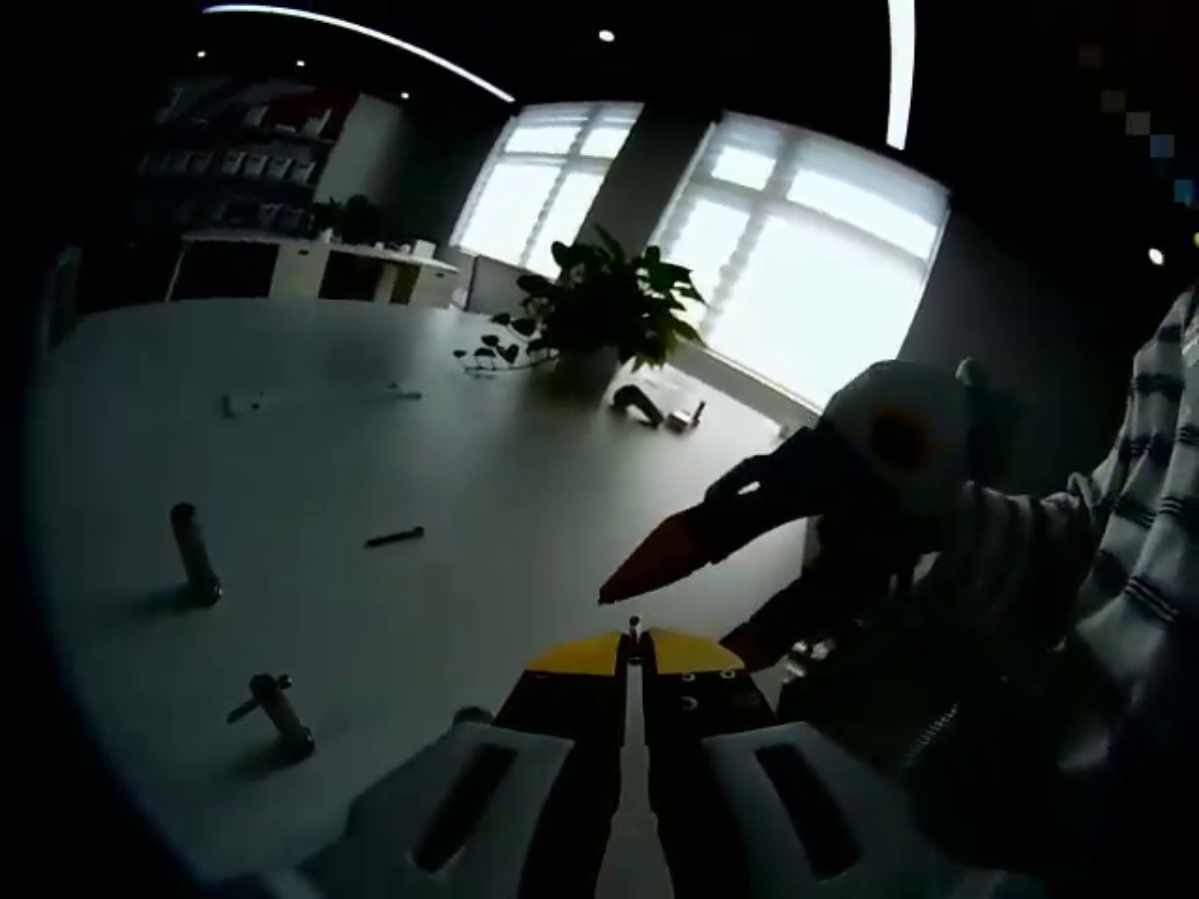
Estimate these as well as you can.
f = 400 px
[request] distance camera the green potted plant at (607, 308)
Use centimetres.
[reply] approx. 76 centimeters
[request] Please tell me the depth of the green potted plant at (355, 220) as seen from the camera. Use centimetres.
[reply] approx. 229 centimeters
